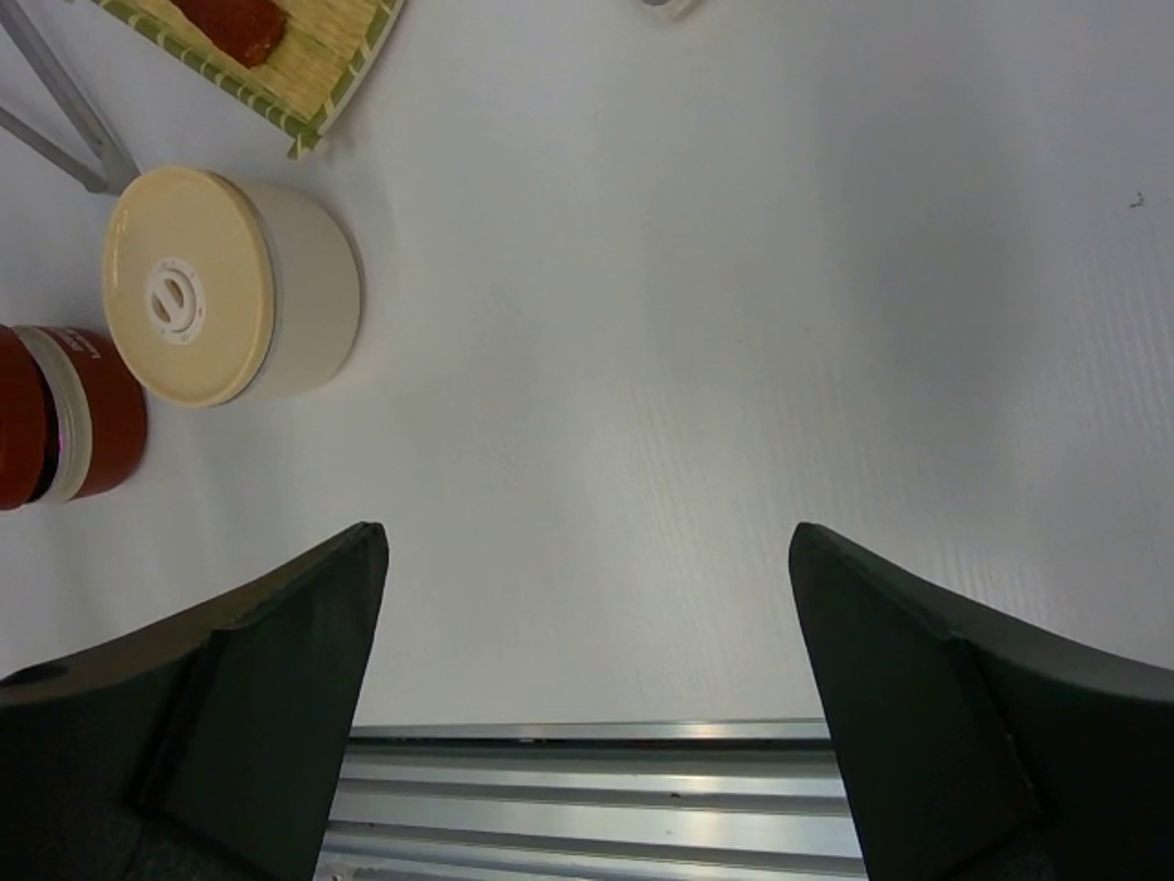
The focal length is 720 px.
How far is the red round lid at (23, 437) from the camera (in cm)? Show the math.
True span ≈ 9.2 cm
Edge pixels: (23, 347), (23, 503)
Apparent span = 503 - 347 = 156 px
Depth = focal length * true span / apparent span = 720 * 9.2 / 156 = 42.5 cm
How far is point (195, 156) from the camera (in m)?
0.420
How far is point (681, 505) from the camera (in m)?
0.331
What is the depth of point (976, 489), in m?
0.280
